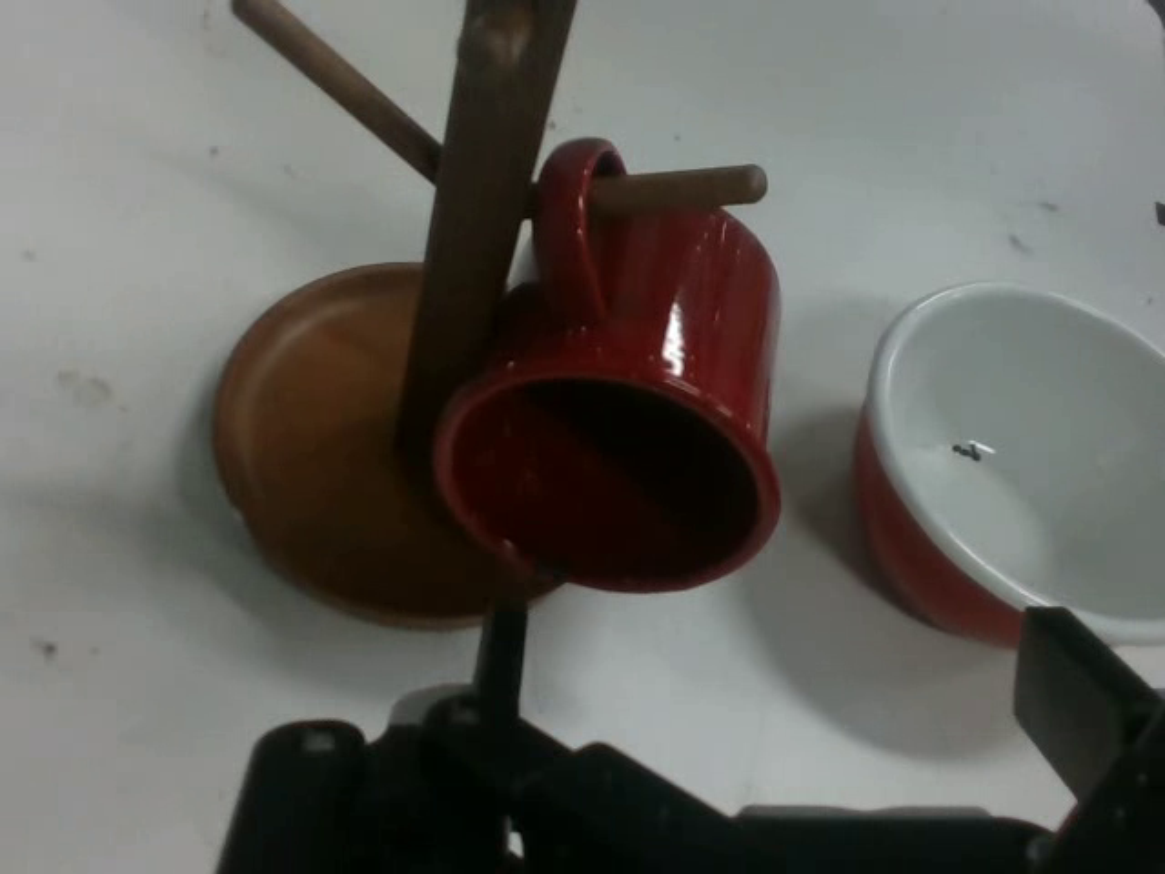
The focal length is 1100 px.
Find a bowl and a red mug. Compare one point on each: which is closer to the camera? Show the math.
Bowl: pixel (1020, 456), depth ~ 45.7 cm
Red mug: pixel (628, 417), depth ~ 37.6 cm
Comparison: 37.6 < 45.7
Answer: red mug
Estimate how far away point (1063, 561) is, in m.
0.441
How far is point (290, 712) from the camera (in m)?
0.348
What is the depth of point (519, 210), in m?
0.283
